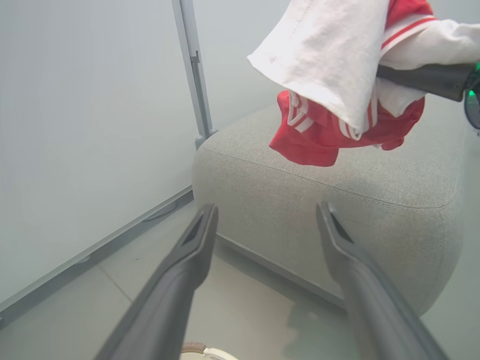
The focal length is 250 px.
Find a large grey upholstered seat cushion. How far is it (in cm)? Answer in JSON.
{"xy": [391, 189], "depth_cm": 34.9}
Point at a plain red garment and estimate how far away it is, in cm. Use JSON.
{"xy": [312, 134], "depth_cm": 21.6}
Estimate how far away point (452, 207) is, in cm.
33.4
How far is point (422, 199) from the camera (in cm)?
33.5
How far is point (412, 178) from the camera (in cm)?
35.7
